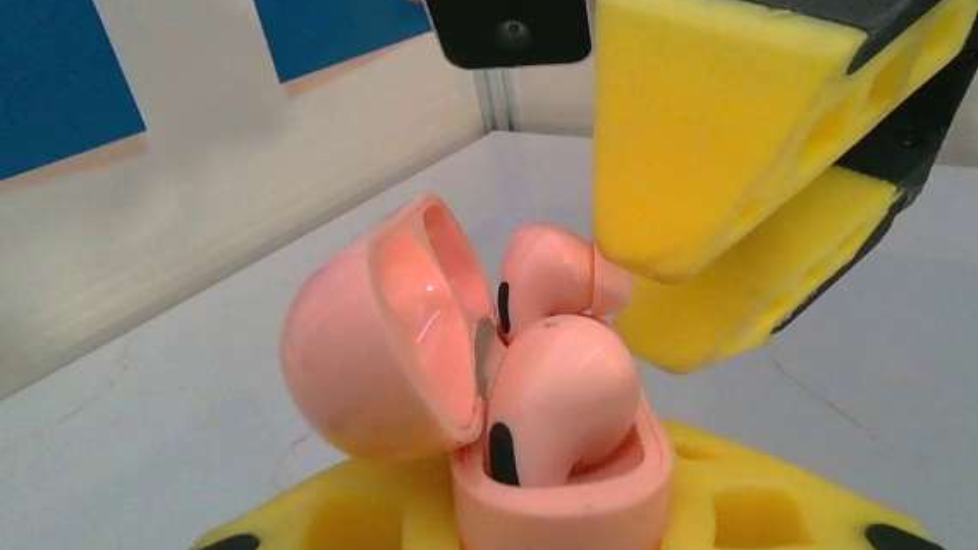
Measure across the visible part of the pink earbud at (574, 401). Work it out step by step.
Real span: about 1.6 cm
Edges: (489, 401), (640, 401)
Span in pixels = 640 - 489 = 151 px
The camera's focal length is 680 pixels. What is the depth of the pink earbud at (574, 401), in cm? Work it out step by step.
Distance = focal length * real span / span in pixels = 680 * 1.6 / 151 = 7.2 cm
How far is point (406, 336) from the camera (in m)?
0.068
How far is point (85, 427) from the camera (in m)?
0.400
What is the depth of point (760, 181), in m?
0.084
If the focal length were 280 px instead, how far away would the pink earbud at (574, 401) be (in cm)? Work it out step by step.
Distance = focal length * real span / span in pixels = 280 * 1.6 / 151 = 3.0 cm
